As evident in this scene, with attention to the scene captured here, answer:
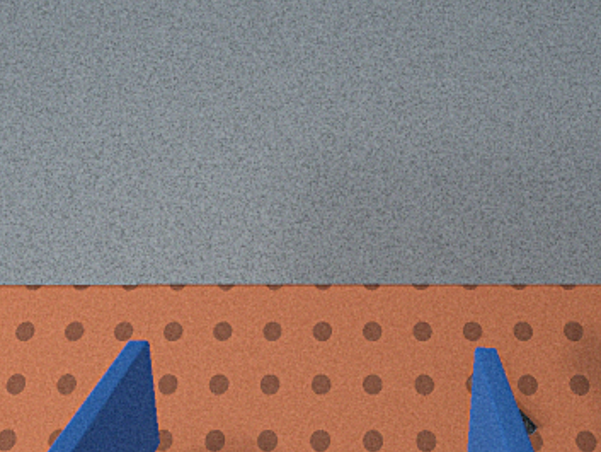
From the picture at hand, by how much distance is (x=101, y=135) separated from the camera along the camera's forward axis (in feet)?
4.172

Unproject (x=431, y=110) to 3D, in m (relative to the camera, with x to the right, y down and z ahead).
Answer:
(0.285, -0.252, 1.203)

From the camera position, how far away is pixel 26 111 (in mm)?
1305

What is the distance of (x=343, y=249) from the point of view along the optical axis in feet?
3.788

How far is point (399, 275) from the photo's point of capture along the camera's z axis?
1130 millimetres

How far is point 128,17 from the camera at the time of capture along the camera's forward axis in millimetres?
1336

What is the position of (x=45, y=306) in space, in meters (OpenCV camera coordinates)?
(-0.167, 0.051, 0.402)

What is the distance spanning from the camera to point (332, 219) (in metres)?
1.172

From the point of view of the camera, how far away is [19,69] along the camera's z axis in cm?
133.3

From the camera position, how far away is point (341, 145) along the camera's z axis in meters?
1.206

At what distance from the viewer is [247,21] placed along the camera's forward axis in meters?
1.302

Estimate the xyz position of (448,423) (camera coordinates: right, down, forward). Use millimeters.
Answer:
(92, 121, 356)
